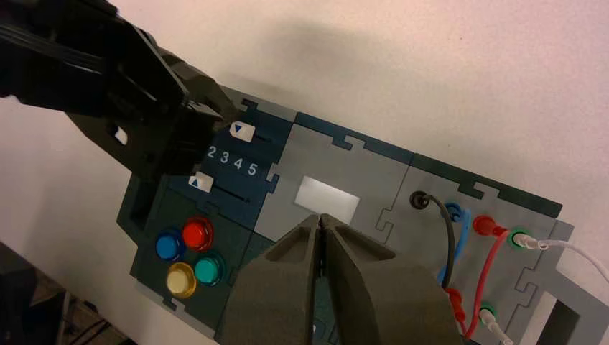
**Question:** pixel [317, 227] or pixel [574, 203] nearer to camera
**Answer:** Pixel [317, 227]

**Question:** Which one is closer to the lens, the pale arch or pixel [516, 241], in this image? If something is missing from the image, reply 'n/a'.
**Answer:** n/a

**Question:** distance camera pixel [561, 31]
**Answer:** Around 10.6 in

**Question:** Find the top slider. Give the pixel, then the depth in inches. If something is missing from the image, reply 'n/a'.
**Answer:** [243, 131], 10.6 in

